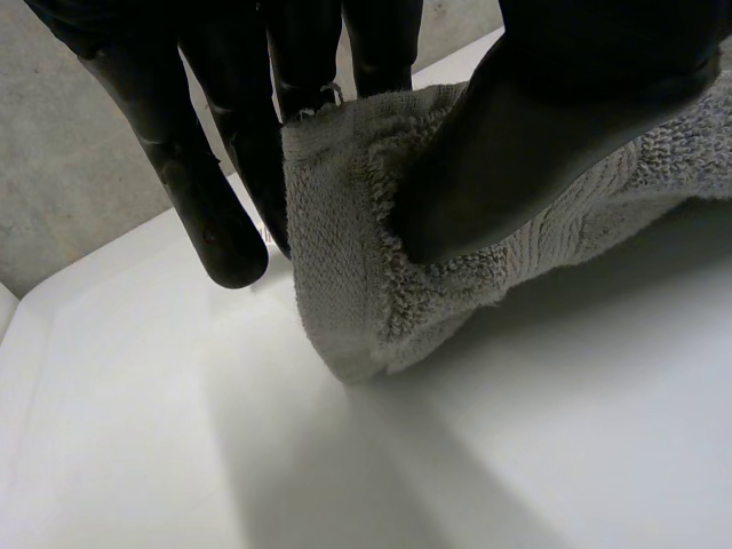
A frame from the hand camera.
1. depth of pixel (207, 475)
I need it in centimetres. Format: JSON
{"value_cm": 23.0}
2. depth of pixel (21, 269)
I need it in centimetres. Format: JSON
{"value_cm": 60.5}
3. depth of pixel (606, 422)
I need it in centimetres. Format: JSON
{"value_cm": 17.3}
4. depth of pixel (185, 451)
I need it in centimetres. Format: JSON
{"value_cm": 25.0}
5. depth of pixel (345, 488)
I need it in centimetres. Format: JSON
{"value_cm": 19.5}
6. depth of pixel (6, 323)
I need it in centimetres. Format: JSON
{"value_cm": 52.9}
